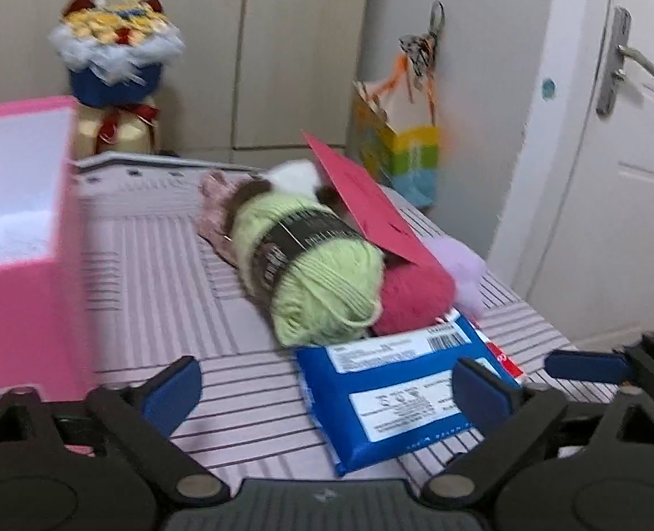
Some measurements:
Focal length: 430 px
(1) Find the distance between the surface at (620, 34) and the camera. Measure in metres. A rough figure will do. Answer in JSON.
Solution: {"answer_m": 0.57}
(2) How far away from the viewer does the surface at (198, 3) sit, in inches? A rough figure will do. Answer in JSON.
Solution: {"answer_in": 34}
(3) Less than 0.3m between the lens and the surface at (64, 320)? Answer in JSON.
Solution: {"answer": true}
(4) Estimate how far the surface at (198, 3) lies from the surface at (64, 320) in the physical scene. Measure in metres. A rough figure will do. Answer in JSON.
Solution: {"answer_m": 1.01}
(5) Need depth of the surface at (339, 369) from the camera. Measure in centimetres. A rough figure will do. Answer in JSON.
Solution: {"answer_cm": 23}
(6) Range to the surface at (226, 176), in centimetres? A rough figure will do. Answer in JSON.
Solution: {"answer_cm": 39}
